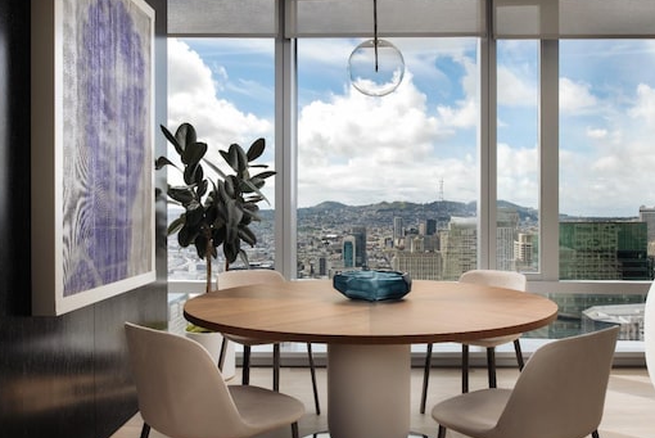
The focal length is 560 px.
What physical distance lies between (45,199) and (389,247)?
8.50ft

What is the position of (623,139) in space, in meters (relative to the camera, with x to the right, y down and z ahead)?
(2.20, -0.59, 4.06)

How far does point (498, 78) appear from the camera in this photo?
405 cm

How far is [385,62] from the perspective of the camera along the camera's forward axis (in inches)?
96.1

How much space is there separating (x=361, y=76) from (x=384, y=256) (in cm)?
196

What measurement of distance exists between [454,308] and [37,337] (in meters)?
1.56

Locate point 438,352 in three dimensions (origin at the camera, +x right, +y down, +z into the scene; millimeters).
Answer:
(796, 954, 3974)

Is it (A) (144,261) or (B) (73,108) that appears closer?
(B) (73,108)

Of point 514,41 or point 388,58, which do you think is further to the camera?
point 514,41

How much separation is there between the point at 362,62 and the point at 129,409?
2.19 metres

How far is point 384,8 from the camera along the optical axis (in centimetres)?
396

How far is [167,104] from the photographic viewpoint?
399 cm

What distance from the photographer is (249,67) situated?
13.7 ft

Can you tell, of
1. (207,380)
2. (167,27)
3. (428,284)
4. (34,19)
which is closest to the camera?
(207,380)

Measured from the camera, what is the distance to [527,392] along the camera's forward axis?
4.98ft

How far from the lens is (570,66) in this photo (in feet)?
13.3

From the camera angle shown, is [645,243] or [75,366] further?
[645,243]

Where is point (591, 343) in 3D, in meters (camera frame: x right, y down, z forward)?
(0.72, 0.34, 1.51)

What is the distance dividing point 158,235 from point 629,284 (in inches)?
130

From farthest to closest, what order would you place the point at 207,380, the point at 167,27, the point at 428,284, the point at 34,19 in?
the point at 167,27
the point at 428,284
the point at 34,19
the point at 207,380

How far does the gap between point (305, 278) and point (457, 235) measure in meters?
1.18

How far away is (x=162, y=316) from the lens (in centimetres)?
360

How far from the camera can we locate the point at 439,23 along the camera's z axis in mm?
3930
